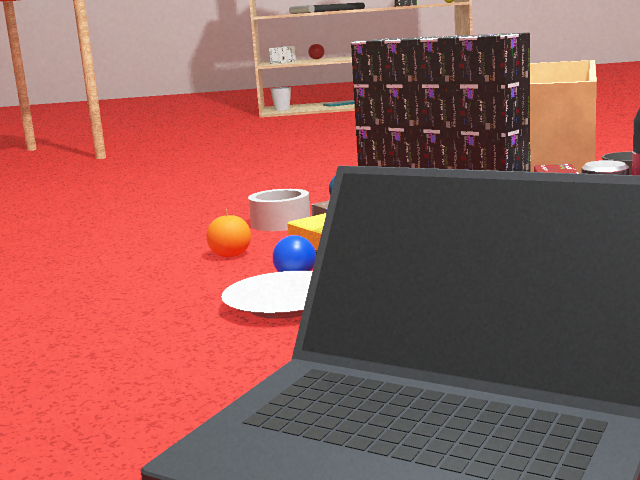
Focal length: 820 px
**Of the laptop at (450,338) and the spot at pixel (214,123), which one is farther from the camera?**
spot at pixel (214,123)

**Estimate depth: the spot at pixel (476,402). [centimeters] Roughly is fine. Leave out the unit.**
67

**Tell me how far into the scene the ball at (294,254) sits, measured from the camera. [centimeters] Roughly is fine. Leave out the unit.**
103

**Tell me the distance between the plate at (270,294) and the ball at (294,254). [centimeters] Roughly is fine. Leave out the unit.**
6

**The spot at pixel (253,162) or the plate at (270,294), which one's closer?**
plate at (270,294)

